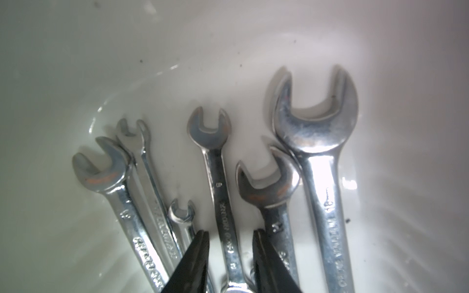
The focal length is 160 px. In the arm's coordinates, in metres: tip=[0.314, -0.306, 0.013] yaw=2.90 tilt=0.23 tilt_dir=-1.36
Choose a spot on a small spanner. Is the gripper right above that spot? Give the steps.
Small spanner: pixel (269, 197)
Spot straight below the gripper: (232, 237)
Gap right in the picture ~ 0.019 m
Gap up in the picture ~ 0.030 m
Picture right, in the arm's axes = (cos(yaw), sin(yaw)) = (cos(2.90), sin(2.90)) = (-0.971, 0.239)
Picture up, in the arm's axes = (-sin(yaw), cos(yaw)) = (-0.239, -0.971)
Move = gap right * picture right + gap up * picture up = 0.019 * (-0.971, 0.239) + 0.030 * (-0.239, -0.971) = (-0.026, -0.025) m
Target = tip + move = (0.314, -0.306) + (-0.026, -0.025) = (0.288, -0.331) m
Distance to move = sqrt((-0.026)**2 + (-0.025)**2) = 0.036 m
Lined up (within 0.02 m)? 0.036 >= 0.02, so no
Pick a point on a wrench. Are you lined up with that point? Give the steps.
Wrench: pixel (106, 182)
Spot straight below the gripper: (232, 237)
Gap right in the picture ~ -0.064 m
Gap up in the picture ~ 0.034 m
Picture right, in the arm's axes = (cos(yaw), sin(yaw)) = (cos(2.90), sin(2.90)) = (-0.971, 0.239)
Picture up, in the arm's axes = (-sin(yaw), cos(yaw)) = (-0.239, -0.971)
Move = gap right * picture right + gap up * picture up = -0.064 * (-0.971, 0.239) + 0.034 * (-0.239, -0.971) = (0.054, -0.048) m
Target = tip + move = (0.314, -0.306) + (0.054, -0.048) = (0.368, -0.354) m
Distance to move = sqrt(0.054**2 + (-0.048)**2) = 0.072 m
Lined up (within 0.02 m)? 0.072 >= 0.02, so no
